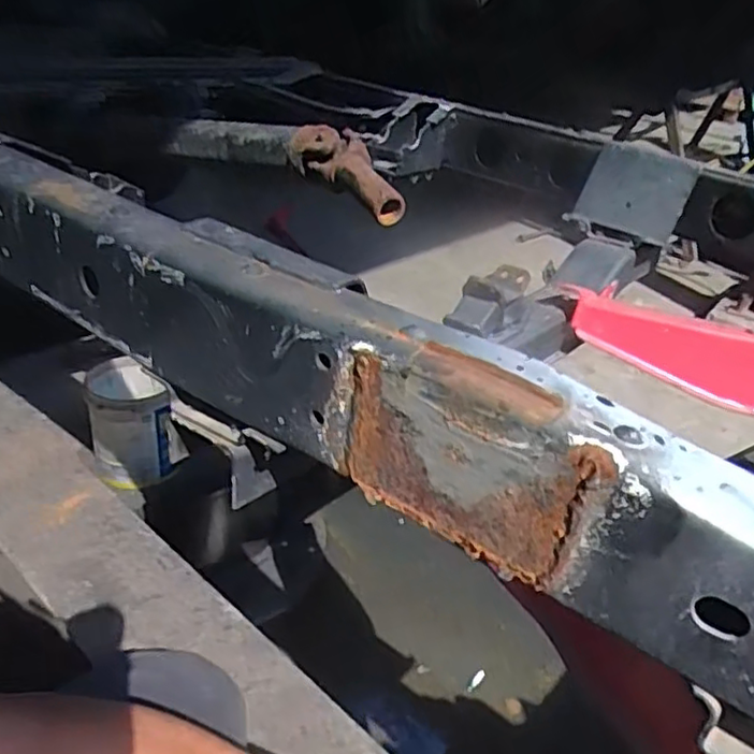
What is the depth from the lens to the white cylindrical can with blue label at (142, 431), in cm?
89.5
